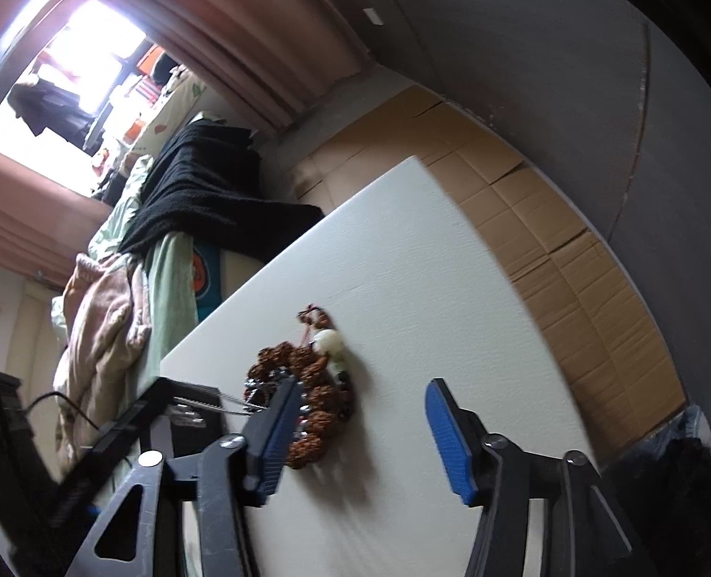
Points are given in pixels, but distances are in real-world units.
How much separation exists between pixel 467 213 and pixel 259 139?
1.181m

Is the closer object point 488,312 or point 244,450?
point 244,450

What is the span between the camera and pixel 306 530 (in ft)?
0.514

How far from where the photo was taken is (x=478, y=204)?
2.147 ft

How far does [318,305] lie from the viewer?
0.222 m

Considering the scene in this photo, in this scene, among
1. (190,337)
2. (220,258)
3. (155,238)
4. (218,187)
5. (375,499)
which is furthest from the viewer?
(218,187)

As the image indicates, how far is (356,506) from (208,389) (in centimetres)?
18.3

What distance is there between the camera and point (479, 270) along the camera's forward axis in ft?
0.530

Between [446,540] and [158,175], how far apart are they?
4.036 feet

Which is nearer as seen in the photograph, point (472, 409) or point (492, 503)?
point (492, 503)

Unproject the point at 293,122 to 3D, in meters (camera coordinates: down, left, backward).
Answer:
(-0.893, 0.330, -1.346)

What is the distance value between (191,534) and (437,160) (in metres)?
0.983

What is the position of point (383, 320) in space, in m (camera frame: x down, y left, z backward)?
(0.021, -0.018, -0.188)

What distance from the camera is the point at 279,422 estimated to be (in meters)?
0.082

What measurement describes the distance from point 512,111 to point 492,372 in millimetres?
679

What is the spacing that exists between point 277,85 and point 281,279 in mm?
1308

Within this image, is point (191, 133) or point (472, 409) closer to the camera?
point (472, 409)

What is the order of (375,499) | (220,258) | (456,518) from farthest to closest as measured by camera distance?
1. (220,258)
2. (375,499)
3. (456,518)

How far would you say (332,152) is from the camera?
1.059 meters

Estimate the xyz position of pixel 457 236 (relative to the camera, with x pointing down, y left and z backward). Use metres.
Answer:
(-0.034, -0.065, -0.177)

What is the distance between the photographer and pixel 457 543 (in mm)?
108

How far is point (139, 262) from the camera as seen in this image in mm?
551

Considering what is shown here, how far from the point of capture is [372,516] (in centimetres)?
14.0
